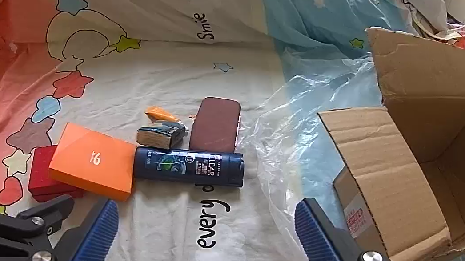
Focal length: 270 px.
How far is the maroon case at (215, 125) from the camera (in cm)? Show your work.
True size ≈ 6.4 cm
Opposite edges: (193, 122), (237, 129)
Size in the image = √((237 - 193)² + (129 - 122)²) = 45 px
Distance from the camera = focal length × true size / size in the image = 270 × 6.4 / 45 = 38.4 cm
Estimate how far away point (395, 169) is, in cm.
17.0
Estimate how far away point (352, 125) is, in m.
0.201
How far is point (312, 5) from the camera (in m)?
0.462
